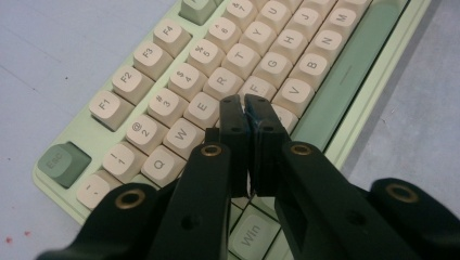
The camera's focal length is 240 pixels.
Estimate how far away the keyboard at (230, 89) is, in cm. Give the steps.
Actual span ≈ 19.8 cm
Endpoints: (68, 124), (400, 54)
Span in pixels = √((400 − 68)² + (124 − 54)²) = 339 px
Depth = focal length × actual span ÷ span in pixels = 240 × 19.8 ÷ 339 = 14.0 cm
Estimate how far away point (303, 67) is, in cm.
12.9
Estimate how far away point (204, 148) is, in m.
0.078
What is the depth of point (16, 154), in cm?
17.1
